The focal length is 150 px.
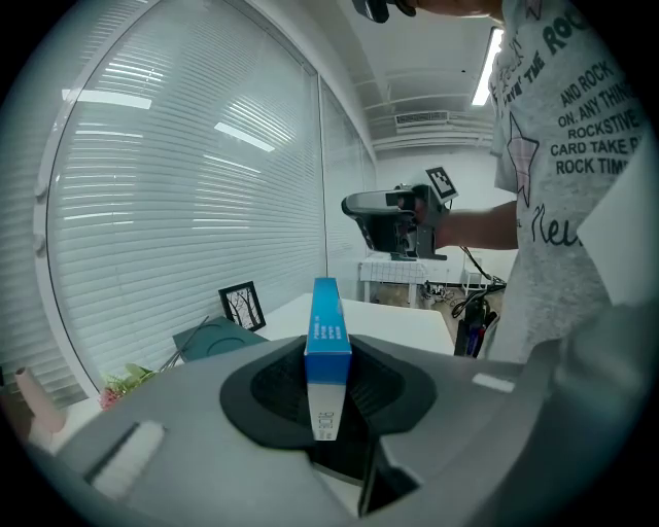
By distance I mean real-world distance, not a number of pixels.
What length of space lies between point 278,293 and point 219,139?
603mm

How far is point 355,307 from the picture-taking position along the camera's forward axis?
0.619 m

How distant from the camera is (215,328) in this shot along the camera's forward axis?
0.319 meters

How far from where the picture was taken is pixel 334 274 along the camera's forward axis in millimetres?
1088

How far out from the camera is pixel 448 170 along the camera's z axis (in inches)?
100.36

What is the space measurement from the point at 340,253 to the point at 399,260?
741 millimetres

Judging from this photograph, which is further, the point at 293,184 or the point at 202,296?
the point at 293,184

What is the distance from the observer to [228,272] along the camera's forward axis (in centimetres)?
43.2

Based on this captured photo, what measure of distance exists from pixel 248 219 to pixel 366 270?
1.358 metres

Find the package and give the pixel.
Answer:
(327, 345)

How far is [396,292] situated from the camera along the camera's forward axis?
2754 mm

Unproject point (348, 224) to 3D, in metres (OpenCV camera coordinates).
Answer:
(0.173, -0.320, 1.347)

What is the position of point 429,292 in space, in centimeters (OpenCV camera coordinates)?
(178.8, 57.0, 243.7)

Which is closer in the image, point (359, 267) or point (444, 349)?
point (444, 349)

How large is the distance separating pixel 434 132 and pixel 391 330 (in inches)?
144.98

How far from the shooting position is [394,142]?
2.489 meters

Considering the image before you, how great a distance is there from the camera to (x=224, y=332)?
30.7 centimetres

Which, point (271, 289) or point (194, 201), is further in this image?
point (271, 289)
